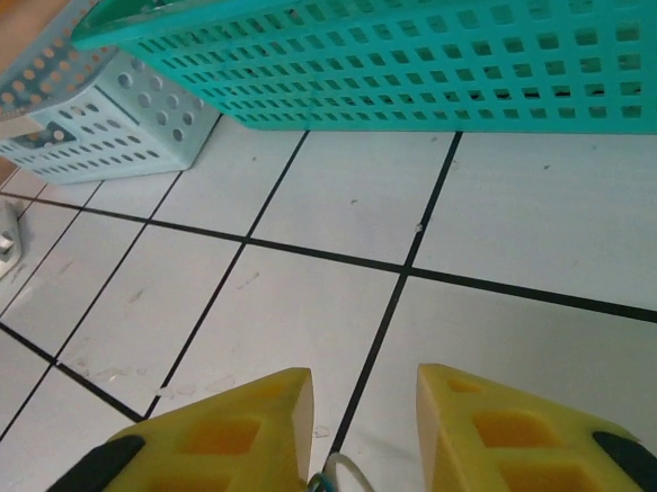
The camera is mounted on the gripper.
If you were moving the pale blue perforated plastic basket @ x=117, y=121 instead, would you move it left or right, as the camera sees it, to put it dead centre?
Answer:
right
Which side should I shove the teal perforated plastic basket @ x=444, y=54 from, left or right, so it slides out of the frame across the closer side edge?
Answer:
left
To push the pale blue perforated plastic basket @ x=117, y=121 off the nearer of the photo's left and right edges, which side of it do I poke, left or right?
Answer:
right
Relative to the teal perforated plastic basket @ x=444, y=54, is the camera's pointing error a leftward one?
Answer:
yes
